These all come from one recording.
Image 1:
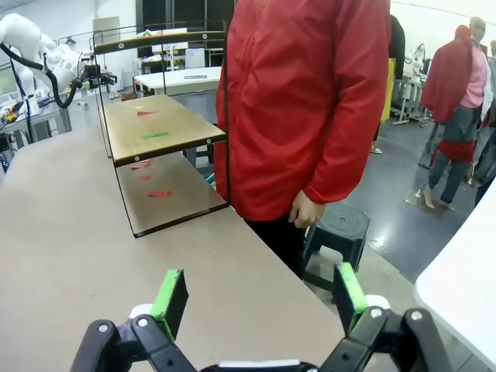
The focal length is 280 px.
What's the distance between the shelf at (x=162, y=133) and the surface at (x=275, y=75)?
Roughly 25.0 centimetres.
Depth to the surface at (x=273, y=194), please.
Roughly 65.6 centimetres.
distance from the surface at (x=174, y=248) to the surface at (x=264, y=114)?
Roughly 32.9 centimetres.
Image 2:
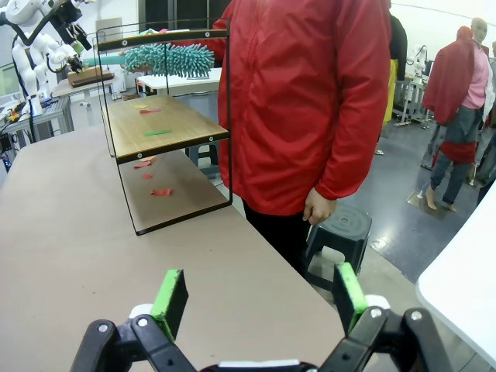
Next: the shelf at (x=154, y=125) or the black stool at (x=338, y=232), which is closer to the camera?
The shelf.
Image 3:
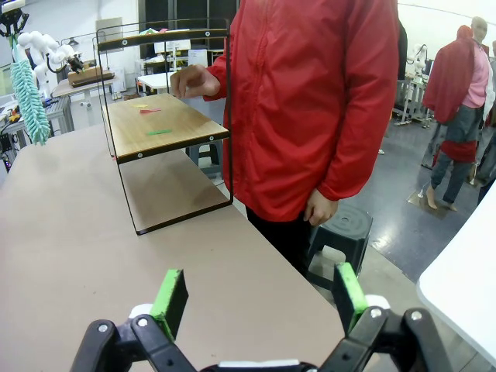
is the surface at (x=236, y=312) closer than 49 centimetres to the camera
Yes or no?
Yes.
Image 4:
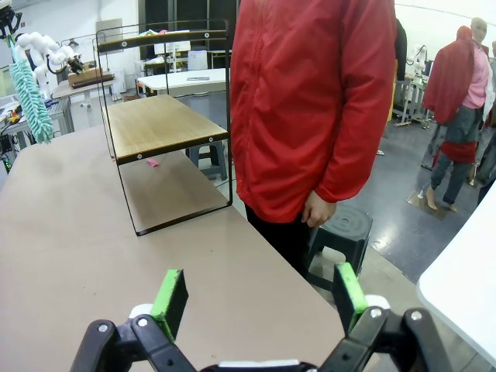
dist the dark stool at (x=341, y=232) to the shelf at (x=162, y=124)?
Roughly 95.3 centimetres.
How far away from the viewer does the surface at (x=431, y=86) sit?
Roughly 169.9 centimetres.
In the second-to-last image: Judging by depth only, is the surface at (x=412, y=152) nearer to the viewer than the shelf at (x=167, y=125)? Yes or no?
No.
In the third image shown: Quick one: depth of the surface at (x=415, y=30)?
Roughly 439.9 centimetres.
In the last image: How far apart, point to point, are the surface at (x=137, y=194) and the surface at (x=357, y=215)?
Roughly 108.0 centimetres.
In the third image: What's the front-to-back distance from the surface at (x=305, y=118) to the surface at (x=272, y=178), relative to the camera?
Roughly 8.9 centimetres.
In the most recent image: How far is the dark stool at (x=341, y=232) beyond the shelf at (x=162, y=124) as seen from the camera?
Roughly 67.1 centimetres.
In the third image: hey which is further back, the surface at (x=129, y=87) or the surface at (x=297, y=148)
The surface at (x=129, y=87).
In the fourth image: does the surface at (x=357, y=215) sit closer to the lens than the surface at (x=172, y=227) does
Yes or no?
No.
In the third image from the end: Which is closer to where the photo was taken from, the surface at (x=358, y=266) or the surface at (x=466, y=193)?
The surface at (x=358, y=266).
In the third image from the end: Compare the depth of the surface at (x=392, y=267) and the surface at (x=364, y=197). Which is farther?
The surface at (x=364, y=197).
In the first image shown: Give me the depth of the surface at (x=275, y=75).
Roughly 52.7 centimetres.
